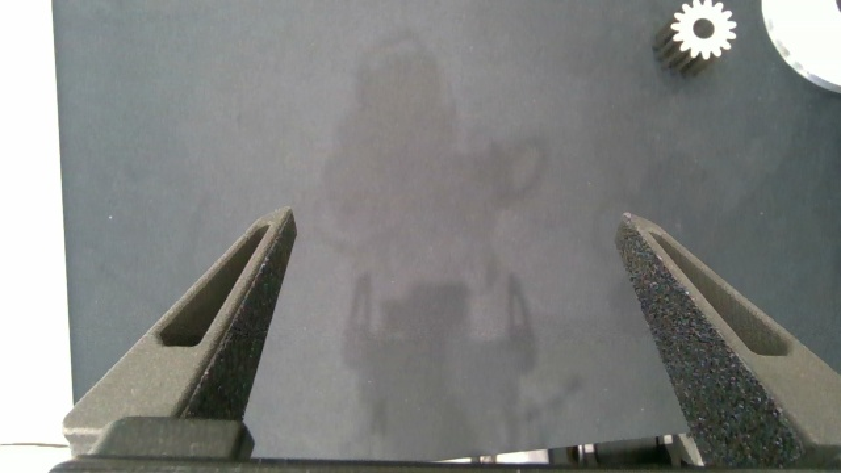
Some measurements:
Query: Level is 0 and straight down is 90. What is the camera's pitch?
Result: 86 degrees
